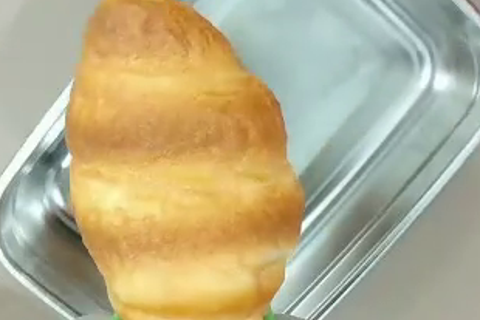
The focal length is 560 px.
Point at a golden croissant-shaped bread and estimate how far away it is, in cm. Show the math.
Position in the image: (185, 189)
Opposite edges: (88, 249), (302, 192)
Span in pixels = √((302 - 88)² + (249 - 192)²) = 221 px
True span ≈ 4.4 cm
Distance from the camera = focal length · true span / span in pixels = 560 · 4.4 / 221 = 11.1 cm
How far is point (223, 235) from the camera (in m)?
0.10
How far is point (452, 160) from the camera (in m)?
0.19
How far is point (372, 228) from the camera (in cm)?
21.2
